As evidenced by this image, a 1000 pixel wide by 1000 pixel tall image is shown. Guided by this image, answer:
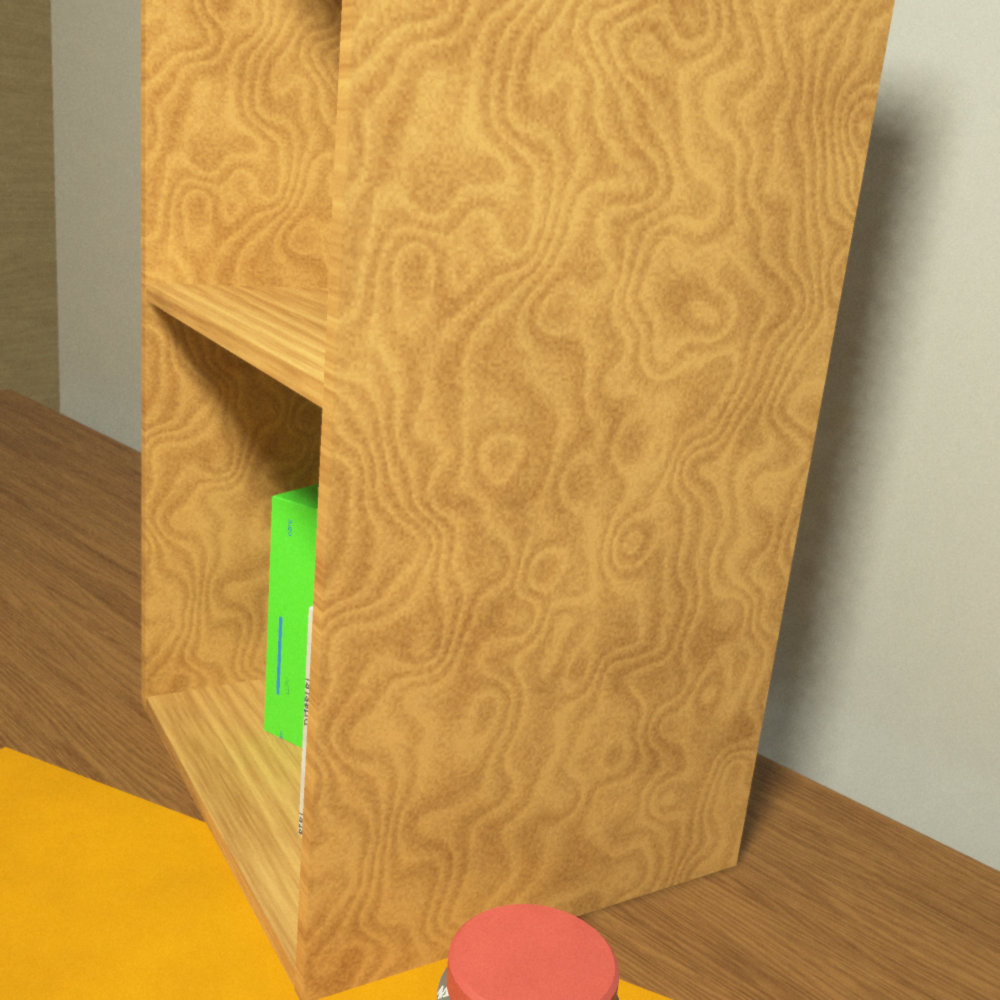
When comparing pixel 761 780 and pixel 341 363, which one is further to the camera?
pixel 761 780

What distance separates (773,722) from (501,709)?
1.412 feet

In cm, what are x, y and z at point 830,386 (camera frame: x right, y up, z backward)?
(24.8, 8.5, -82.1)

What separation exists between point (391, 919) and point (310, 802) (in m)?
0.09

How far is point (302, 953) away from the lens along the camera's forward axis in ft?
1.73

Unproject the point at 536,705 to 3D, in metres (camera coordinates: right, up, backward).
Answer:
(0.018, -0.104, -0.551)

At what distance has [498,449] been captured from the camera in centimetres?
49.3

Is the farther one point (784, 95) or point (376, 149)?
point (784, 95)

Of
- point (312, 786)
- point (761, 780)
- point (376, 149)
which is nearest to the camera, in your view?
point (376, 149)

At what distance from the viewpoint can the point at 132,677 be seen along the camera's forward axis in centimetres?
83.8

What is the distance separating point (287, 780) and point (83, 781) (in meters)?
0.13

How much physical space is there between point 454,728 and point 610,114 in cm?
29.1

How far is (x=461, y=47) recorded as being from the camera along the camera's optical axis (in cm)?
42.8

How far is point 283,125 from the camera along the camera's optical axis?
28.08 inches

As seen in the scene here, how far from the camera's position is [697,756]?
2.055ft

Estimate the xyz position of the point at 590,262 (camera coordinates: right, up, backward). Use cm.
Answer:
(4.0, 10.6, -48.8)

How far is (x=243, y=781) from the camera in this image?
27.29 inches

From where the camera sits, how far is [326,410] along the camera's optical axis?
452mm

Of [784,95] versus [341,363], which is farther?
[784,95]

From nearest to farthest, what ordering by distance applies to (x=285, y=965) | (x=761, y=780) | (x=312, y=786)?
(x=312, y=786) → (x=285, y=965) → (x=761, y=780)

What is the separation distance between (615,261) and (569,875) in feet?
1.09

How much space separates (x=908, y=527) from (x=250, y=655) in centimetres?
49.3

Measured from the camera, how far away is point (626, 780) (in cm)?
60.2
